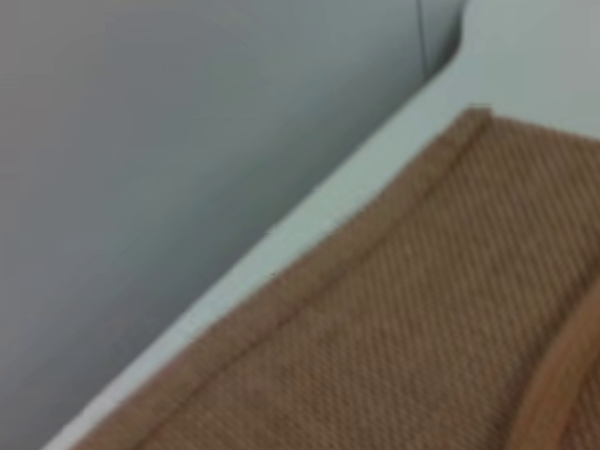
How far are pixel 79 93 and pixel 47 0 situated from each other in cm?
3.3

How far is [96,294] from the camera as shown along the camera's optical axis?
302 mm

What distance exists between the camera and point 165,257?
1.056ft

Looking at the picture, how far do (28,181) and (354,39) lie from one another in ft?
0.526

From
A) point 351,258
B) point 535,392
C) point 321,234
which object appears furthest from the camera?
point 321,234

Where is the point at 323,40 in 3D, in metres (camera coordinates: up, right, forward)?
(0.077, 0.010, 0.338)

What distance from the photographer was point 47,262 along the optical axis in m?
0.279

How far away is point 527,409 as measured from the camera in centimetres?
21.6

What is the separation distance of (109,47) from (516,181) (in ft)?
0.462

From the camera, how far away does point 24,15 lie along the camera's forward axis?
9.20 inches

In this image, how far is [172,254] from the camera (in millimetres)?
324

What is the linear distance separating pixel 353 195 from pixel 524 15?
0.436ft

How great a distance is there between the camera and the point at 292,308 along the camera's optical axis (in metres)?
0.250

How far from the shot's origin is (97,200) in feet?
0.930

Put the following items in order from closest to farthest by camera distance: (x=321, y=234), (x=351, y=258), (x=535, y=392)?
(x=535, y=392)
(x=351, y=258)
(x=321, y=234)

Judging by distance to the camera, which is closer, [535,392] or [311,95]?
[535,392]

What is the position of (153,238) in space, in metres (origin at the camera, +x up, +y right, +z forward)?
(-0.005, -0.057, 0.312)

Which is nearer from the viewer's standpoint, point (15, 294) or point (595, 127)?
point (15, 294)

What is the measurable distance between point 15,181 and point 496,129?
16.6 cm

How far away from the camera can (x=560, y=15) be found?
14.83 inches

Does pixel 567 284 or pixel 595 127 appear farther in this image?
pixel 595 127

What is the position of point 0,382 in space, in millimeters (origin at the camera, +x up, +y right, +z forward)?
(-56, -106, 285)

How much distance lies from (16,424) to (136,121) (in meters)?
0.122
